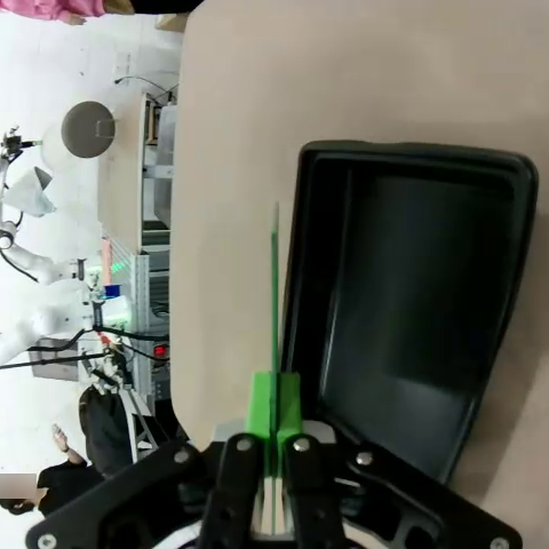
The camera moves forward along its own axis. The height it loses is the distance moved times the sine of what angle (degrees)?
31 degrees
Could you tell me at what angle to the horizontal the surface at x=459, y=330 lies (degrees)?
2 degrees
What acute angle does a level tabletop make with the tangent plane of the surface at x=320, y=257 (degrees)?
82 degrees
